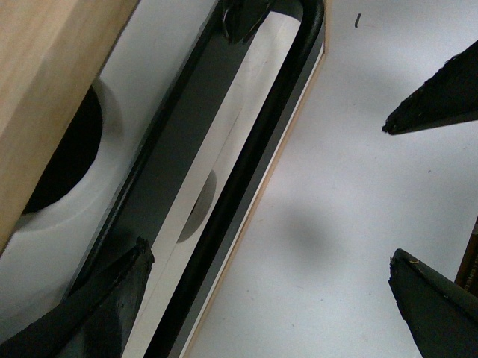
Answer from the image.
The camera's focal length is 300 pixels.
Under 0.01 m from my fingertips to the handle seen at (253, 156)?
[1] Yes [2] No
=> 2
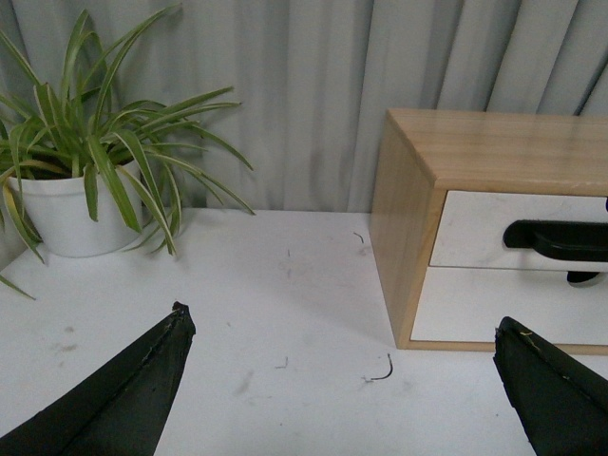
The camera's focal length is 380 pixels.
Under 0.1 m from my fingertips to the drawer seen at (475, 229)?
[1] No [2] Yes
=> 1
